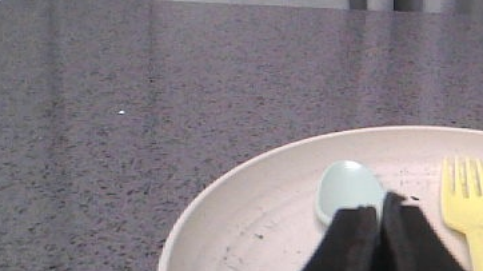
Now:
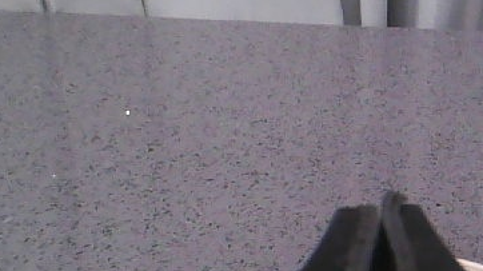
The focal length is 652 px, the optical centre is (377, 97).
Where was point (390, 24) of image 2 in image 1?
[396, 9]
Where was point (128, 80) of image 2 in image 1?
[132, 42]
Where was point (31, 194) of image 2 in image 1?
[24, 112]
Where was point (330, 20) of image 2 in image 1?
[336, 4]
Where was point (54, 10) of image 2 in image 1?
out of view
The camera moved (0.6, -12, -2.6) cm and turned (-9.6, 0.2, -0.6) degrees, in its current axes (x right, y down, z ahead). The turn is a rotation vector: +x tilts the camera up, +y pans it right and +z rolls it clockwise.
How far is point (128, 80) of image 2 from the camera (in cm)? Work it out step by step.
Match in image 1: (132, 42)
Lens distortion: small
Without the rotation = (132, 42) rotated by (9.6, -0.2, 0.6) degrees = (123, -74)
Disparity in y = -74 - 80 = -154 px
Pixels from centre = -74 - 97 = -171 px
Depth = (focal length * move down - pixels from centre * move ahead) / disparity = (652 * (-12) - (-171) * (-2.6)) / (-154) = (-7824 - 444.6) / (-154) = -8268.6 / (-154) = 53.7 cm
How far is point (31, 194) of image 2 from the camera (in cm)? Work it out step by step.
Match in image 1: (24, 112)
Lens distortion: small
Without the rotation = (24, 112) rotated by (9.6, -0.2, 0.6) degrees = (18, -2)
Disparity in y = -2 - 194 = -196 px
Pixels from centre = -2 - 97 = -99 px
Depth = (focal length * move down - pixels from centre * move ahead) / disparity = (652 * (-12) - (-99) * (-2.6)) / (-196) = (-7824 - 257.4) / (-196) = -8081.4 / (-196) = 41.2 cm
